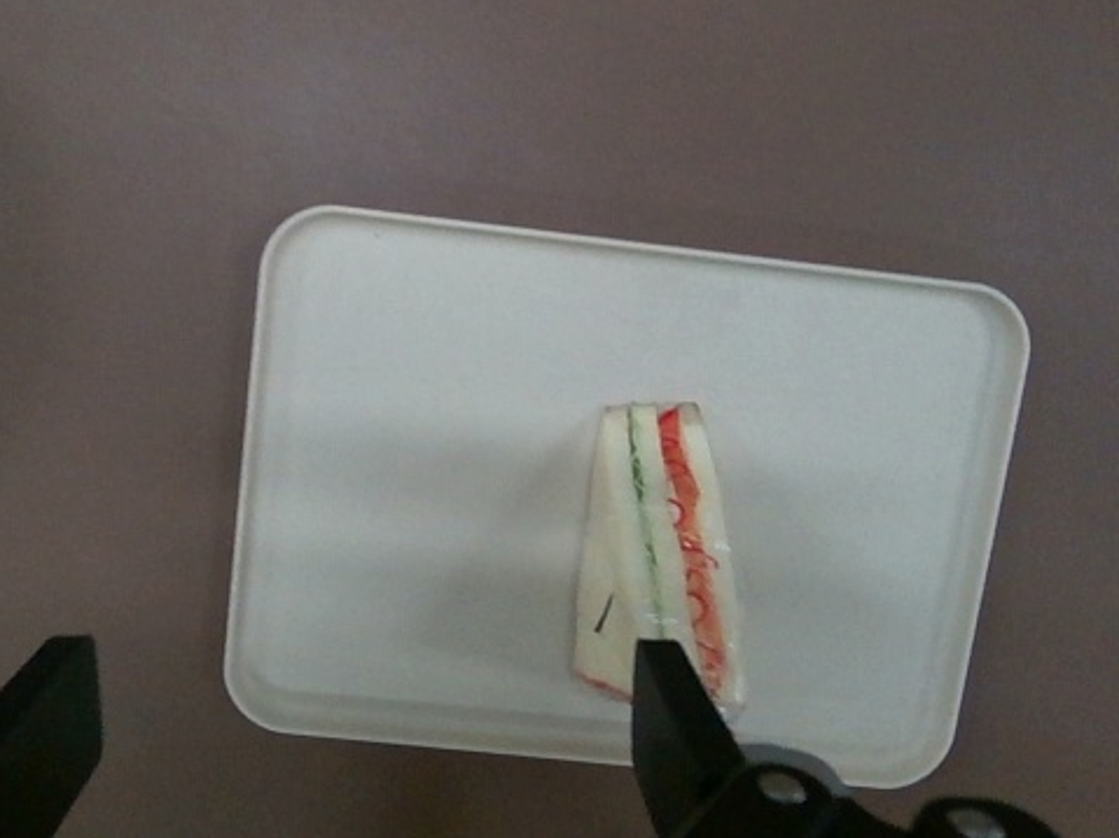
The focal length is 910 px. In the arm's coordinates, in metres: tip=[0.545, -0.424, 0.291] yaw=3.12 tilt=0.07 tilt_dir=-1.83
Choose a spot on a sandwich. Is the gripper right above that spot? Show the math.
Sandwich: pixel (666, 561)
Spot straight below the gripper: (403, 412)
Gap right in the image: about 0.113 m
Gap up in the image: about -0.057 m
Image right, in the arm's axes = (cos(yaw), sin(yaw)) = (cos(3.12), sin(3.12)) = (-1.000, 0.022)
Image up, in the arm's axes = (-sin(yaw), cos(yaw)) = (-0.022, -1.000)
Move = gap right * image right + gap up * image up = 0.113 * (-1.000, 0.022) + (-0.057) * (-0.022, -1.000) = (-0.112, 0.059) m
New position = tip + move = (0.545, -0.424) + (-0.112, 0.059) = (0.433, -0.365) m
Length of the move = sqrt((-0.112)^2 + 0.059^2) = 0.127 m
Lined up (within 0.02 m)? 0.127 >= 0.02, so no
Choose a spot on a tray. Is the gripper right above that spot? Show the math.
Tray: pixel (391, 465)
Spot straight below the gripper: (403, 412)
Gap right in the image: about -0.006 m
Gap up in the image: about -0.027 m
Image right, in the arm's axes = (cos(yaw), sin(yaw)) = (cos(3.12), sin(3.12)) = (-1.000, 0.022)
Image up, in the arm's axes = (-sin(yaw), cos(yaw)) = (-0.022, -1.000)
Move = gap right * image right + gap up * image up = -0.006 * (-1.000, 0.022) + (-0.027) * (-0.022, -1.000) = (0.007, 0.027) m
New position = tip + move = (0.545, -0.424) + (0.007, 0.027) = (0.552, -0.397) m
Length of the move = sqrt(0.007^2 + 0.027^2) = 0.028 m
Lined up (within 0.02 m)? 0.028 >= 0.02, so no
